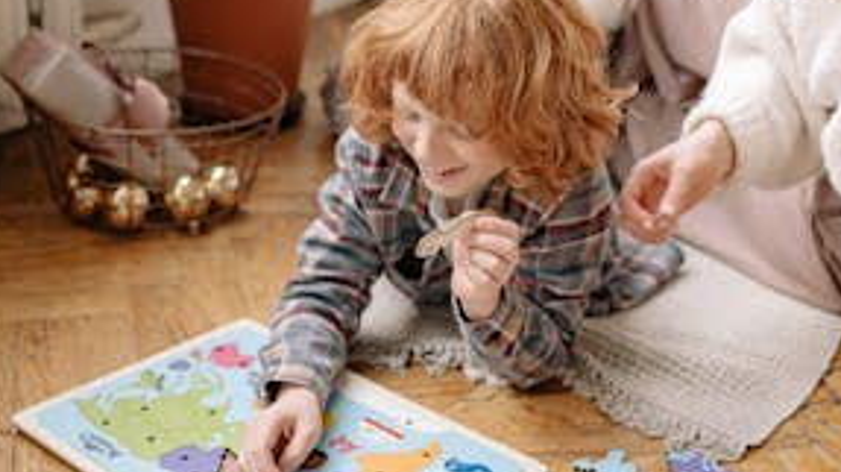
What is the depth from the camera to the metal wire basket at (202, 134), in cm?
173.0
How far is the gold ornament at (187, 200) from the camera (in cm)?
170.5
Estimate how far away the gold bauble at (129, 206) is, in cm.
168.1
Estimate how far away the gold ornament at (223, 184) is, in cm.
174.1
